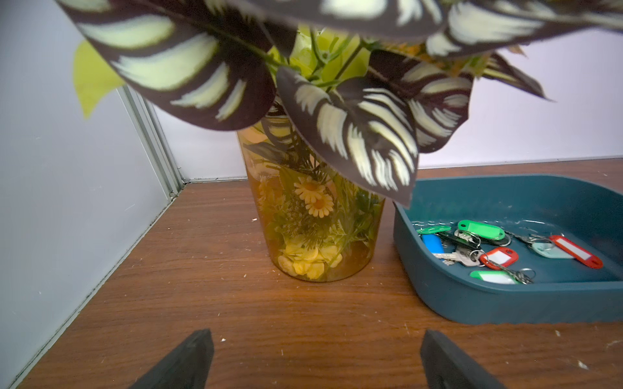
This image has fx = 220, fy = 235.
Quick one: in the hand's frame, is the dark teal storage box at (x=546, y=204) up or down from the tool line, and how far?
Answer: Move 4.6 centimetres down.
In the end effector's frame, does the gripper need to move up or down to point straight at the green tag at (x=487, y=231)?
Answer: The gripper should go down.
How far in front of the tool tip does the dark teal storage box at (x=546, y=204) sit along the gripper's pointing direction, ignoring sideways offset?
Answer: Estimated 21.9 centimetres.
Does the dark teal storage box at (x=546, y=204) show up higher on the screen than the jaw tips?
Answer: Yes.
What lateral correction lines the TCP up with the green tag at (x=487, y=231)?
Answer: I'd say 22.8 centimetres right.
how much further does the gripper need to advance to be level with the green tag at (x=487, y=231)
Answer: 17.8 centimetres.
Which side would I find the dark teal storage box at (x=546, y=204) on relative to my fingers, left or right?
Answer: Right!
